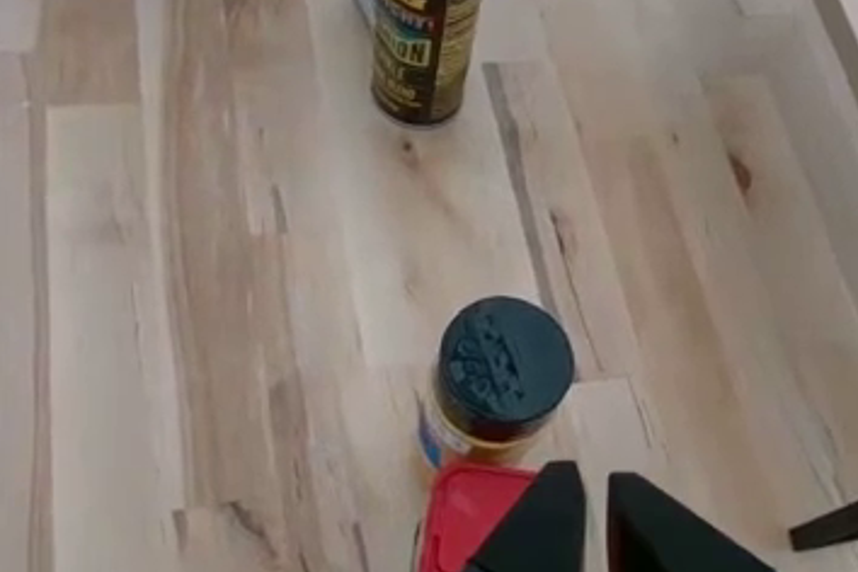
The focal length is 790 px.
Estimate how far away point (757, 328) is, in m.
0.41
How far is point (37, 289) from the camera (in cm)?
34.6
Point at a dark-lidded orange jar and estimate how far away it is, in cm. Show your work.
Position in the image: (500, 384)
Endpoints: (470, 461), (528, 301)
Apparent size = √((528 - 470)² + (461 - 301)²) = 170 px
True size ≈ 5.9 cm
Depth = focal length × true size / apparent size = 790 × 5.9 / 170 = 27.4 cm
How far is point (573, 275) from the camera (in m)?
0.40
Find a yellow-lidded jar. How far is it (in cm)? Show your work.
Position in the image: (430, 32)
Endpoints: (376, 21), (473, 26)
Apparent size = √((473 - 376)² + (26 - 21)²) = 97 px
True size ≈ 4.6 cm
Depth = focal length × true size / apparent size = 790 × 4.6 / 97 = 37.5 cm
